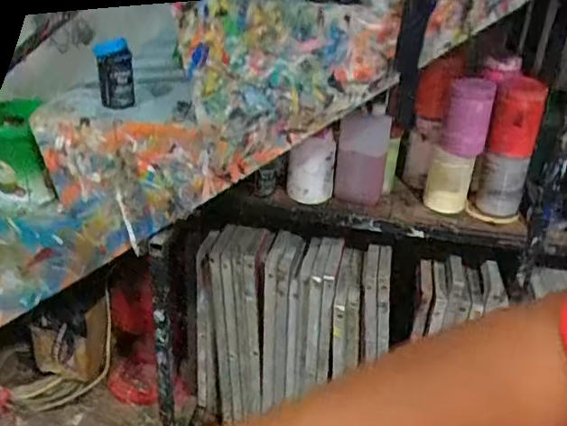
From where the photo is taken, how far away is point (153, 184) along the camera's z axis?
105.0cm

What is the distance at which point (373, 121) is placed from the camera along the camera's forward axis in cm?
116.1

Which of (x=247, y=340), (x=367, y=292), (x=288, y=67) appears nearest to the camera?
(x=288, y=67)

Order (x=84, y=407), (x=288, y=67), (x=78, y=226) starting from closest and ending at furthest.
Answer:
(x=288, y=67)
(x=78, y=226)
(x=84, y=407)

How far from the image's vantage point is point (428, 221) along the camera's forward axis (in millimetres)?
1254

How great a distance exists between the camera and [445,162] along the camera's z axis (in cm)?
123.5

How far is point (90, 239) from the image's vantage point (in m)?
1.13

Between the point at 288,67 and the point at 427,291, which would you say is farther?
the point at 427,291

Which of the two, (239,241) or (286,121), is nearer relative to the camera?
(286,121)

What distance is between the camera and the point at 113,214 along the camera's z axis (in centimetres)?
108.6

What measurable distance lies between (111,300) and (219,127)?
71.4 centimetres

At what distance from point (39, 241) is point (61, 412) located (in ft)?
1.98

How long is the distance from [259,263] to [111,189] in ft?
1.25

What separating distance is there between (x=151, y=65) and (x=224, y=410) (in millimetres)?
879

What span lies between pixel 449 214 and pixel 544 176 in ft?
0.69

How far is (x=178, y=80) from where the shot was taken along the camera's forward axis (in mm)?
1023

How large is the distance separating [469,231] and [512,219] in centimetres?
8.8

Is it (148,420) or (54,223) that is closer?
(54,223)

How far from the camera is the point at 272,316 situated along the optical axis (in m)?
1.31

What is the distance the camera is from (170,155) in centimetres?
102.1

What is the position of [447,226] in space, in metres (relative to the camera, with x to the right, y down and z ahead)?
(0.346, 0.028, 1.248)

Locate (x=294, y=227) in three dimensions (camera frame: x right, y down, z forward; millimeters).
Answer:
(25, 33, 1321)

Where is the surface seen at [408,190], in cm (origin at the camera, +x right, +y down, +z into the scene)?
(29.1, -5.1, 137.4)
